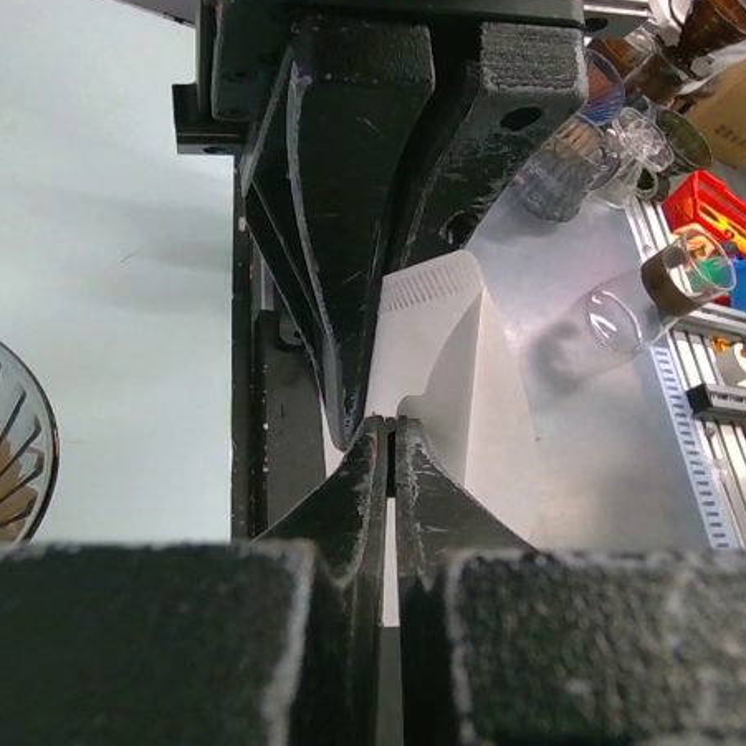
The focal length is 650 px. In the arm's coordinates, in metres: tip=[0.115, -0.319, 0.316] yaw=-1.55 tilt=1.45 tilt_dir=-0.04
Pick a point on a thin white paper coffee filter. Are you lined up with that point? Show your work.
Thin white paper coffee filter: pixel (449, 368)
Going straight down, the gripper lands at: (158, 627)
Offset right in the image ≈ 0.010 m
Offset up in the image ≈ 0.014 m
Image right, in the arm's axes = (cos(yaw), sin(yaw)) = (cos(-1.55), sin(-1.55)) = (0.021, -1.000)
Image up, in the arm's axes = (-sin(yaw), cos(yaw)) = (1.000, 0.021)
Move = offset right × image right + offset up × image up = 0.010 × (0.021, -1.000) + 0.014 × (1.000, 0.021) = (0.014, -0.010) m
New position = tip + move = (0.115, -0.319) + (0.014, -0.010) = (0.129, -0.329) m
Length of the move = √(0.014² + (-0.010)²) = 0.017 m
Lined up (within 0.02 m)? 0.017 < 0.02, so yes
